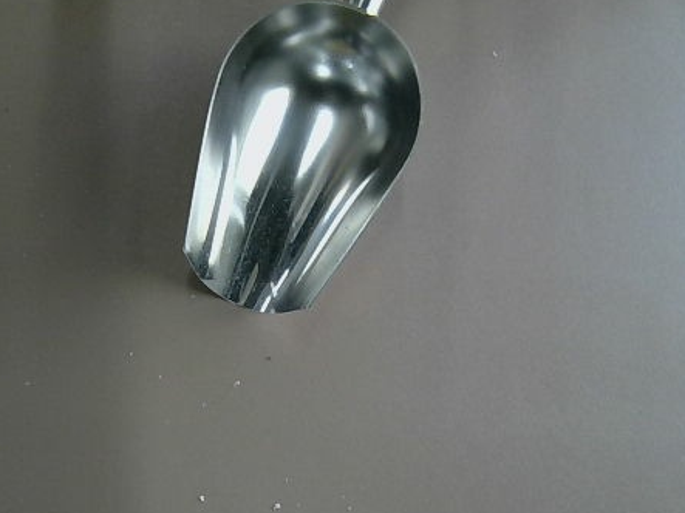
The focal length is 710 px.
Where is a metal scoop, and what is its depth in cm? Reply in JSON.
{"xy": [303, 172], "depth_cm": 34.9}
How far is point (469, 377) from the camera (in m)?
0.380
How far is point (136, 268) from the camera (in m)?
0.367
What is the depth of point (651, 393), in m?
0.387
